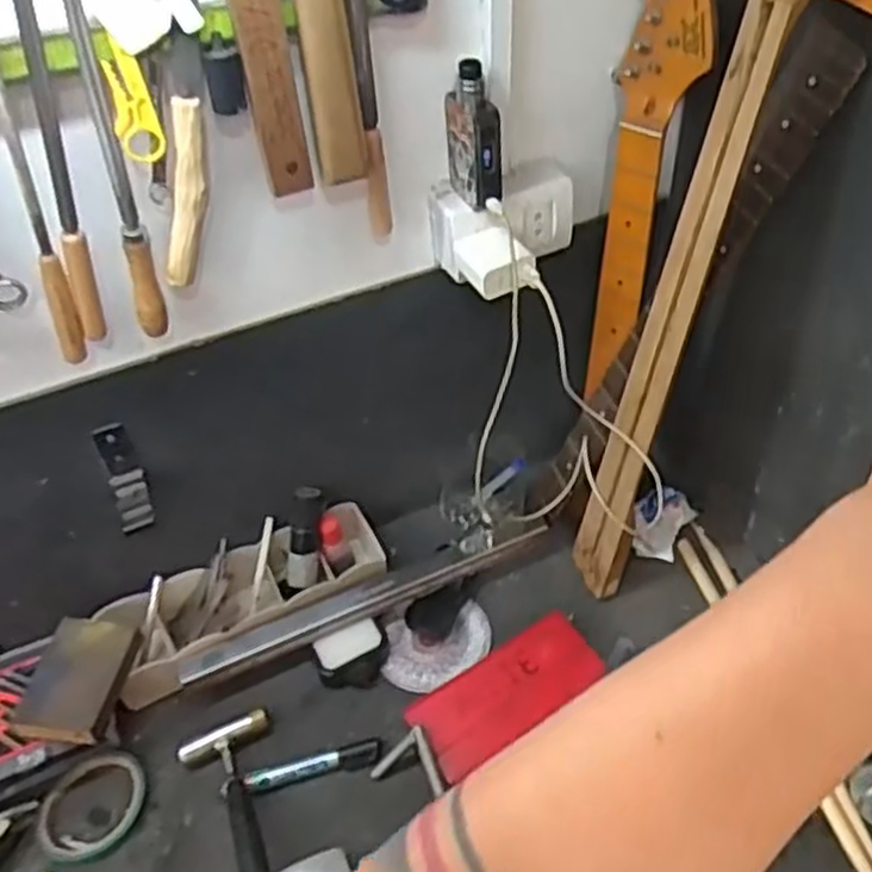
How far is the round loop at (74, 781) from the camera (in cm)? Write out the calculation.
Edge pixels: (43, 854), (141, 762)
Physical size ≈ 11.9 cm
Size in the image = sqrt((141 - 43)^2 + (854 - 762)^2) = 134 px
Focal length ≈ 860 px
Distance from the camera = focal length * physical size / size in the image = 860 * 11.9 / 134 = 76.4 cm
